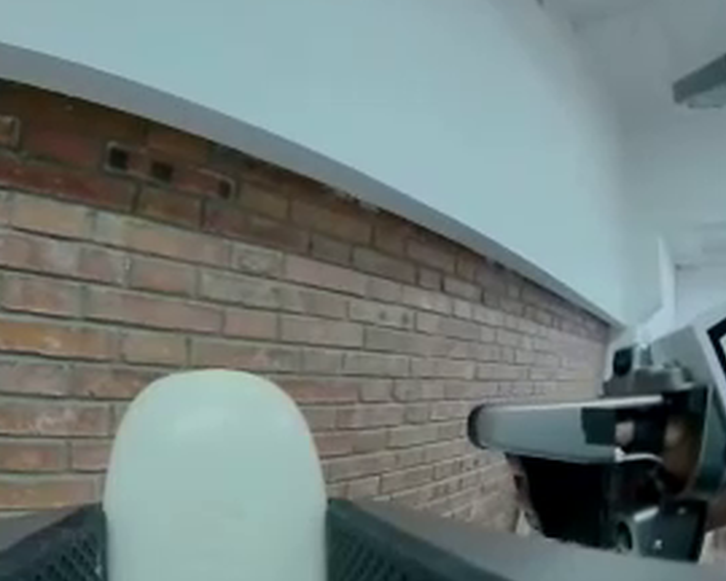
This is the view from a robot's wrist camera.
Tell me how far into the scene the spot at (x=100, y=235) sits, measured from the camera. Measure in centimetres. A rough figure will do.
50 centimetres
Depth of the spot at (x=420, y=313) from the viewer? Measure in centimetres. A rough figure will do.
110 centimetres
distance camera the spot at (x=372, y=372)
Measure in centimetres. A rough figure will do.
95 centimetres
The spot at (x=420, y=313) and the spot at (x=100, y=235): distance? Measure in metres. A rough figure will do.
0.81 metres
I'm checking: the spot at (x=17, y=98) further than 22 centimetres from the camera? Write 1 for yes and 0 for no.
1
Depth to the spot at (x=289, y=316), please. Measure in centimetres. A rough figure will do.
77 centimetres
